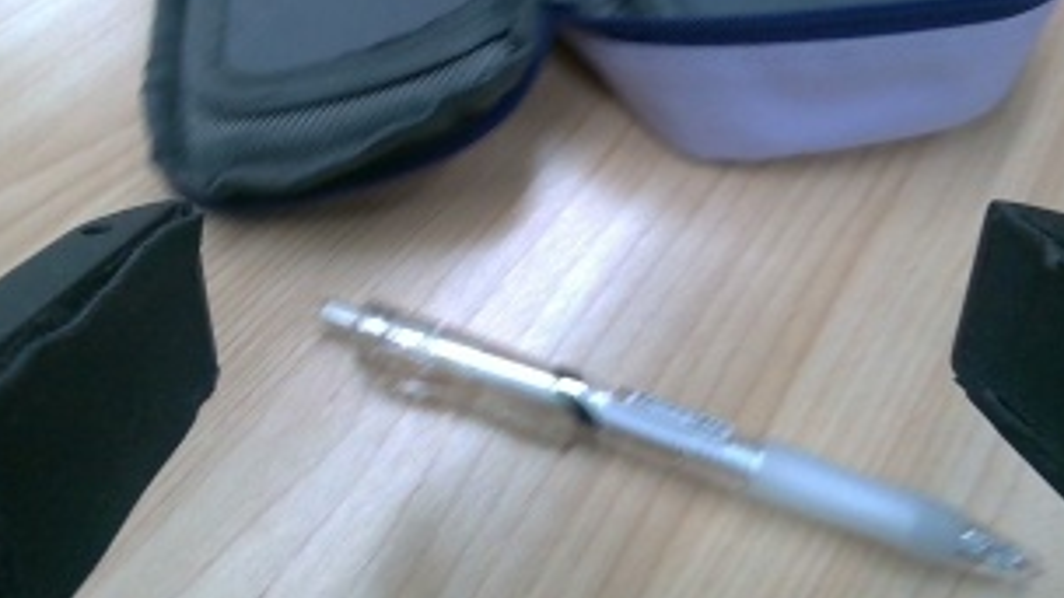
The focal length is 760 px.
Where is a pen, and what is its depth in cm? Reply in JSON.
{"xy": [456, 368], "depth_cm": 15.7}
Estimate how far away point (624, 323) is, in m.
0.169
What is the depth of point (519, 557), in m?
0.146
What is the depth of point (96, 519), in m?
0.065
